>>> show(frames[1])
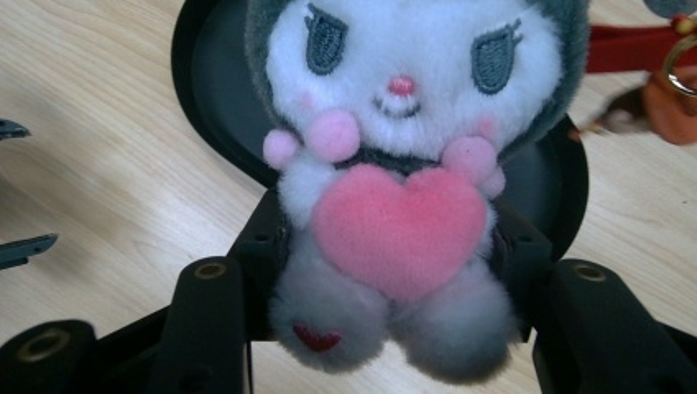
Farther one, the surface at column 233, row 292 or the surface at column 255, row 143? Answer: The surface at column 255, row 143 is further.
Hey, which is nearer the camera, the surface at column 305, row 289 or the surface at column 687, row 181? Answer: The surface at column 305, row 289 is nearer.
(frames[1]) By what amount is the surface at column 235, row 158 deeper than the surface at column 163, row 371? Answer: 8.1 in.
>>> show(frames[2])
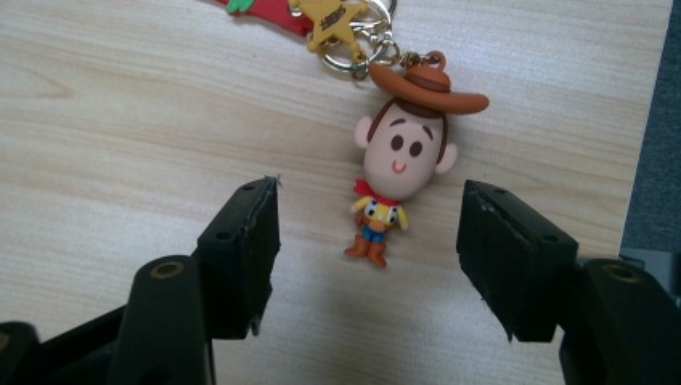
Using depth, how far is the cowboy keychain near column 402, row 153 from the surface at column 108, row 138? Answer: It comes to 4.7 in.
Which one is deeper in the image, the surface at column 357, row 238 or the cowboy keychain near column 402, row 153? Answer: The surface at column 357, row 238 is more distant.
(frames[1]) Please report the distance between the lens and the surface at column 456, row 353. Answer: Estimated at 2.5 in.
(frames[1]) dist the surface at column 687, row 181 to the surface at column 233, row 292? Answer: The distance is about 13.1 in.
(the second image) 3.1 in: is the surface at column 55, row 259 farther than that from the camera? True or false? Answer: true
